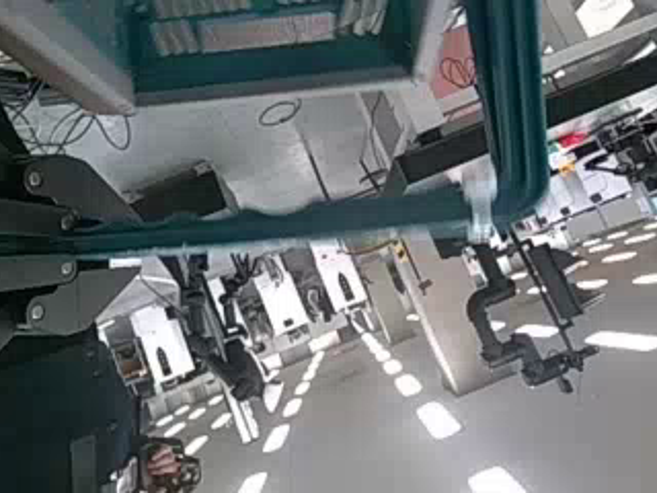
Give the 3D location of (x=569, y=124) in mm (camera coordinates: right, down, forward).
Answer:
(798, -405, 1480)

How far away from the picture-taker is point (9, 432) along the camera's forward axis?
814mm

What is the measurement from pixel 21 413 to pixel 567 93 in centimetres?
167.6

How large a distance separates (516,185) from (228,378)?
2450 millimetres

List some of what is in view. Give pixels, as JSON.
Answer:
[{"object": "teal handle bar", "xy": [296, 222]}]

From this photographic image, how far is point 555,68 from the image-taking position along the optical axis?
1.471m

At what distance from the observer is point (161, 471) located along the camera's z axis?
101.7 centimetres

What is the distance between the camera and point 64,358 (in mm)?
876

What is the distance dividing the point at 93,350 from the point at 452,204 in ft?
3.284

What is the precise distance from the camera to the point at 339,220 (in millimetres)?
114

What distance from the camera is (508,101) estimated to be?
0.106m

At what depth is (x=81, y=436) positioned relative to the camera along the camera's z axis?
0.850 meters

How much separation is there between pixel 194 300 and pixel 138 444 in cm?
158.5

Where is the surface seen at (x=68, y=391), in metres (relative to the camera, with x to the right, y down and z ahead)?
(-0.514, 0.287, 0.866)

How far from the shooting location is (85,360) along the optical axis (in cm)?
90.7
